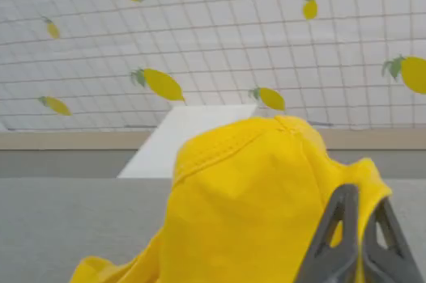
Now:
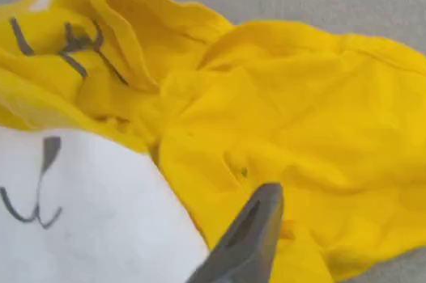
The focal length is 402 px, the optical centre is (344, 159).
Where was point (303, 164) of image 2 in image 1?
out of view
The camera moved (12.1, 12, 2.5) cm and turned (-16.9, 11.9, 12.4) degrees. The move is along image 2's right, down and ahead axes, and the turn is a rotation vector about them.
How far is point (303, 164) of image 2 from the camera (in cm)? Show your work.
In image 1: out of view, so can't triangulate
Estimated depth: about 17.8 cm
